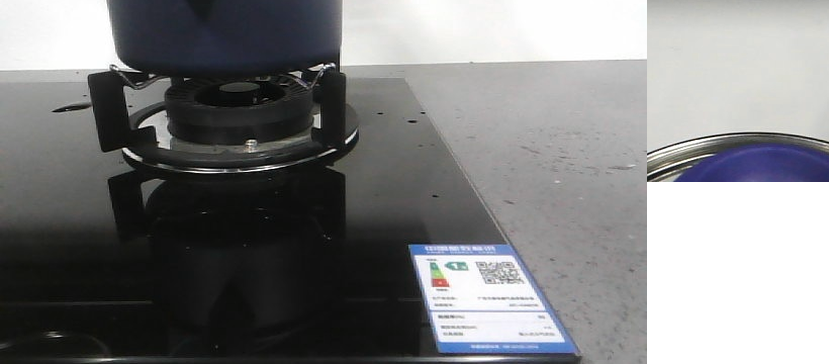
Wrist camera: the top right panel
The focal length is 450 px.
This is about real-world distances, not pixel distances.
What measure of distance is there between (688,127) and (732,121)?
43 millimetres

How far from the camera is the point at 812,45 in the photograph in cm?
40.1

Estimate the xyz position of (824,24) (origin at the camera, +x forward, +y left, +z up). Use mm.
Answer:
(391, -76, 59)

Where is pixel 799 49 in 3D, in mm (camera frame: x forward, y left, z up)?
(403, -55, 37)

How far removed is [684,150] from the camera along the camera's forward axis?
0.614 ft

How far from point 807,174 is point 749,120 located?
0.320 meters

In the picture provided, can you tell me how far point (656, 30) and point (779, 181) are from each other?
11.63 inches

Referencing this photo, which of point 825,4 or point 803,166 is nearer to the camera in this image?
point 803,166

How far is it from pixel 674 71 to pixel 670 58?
0.043ft

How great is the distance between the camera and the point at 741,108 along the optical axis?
43.3 centimetres

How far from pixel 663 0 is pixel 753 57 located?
9.1 centimetres

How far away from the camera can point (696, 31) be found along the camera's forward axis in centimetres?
39.4

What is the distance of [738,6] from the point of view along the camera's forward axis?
1.259 ft

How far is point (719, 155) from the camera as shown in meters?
0.121

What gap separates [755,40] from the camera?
0.398 metres

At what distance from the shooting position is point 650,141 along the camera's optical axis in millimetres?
451

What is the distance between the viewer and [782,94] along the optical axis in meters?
0.426

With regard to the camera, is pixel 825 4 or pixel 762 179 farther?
pixel 825 4

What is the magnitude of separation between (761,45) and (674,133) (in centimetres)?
12.6

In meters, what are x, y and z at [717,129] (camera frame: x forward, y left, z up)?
(0.444, 0.020, -0.038)
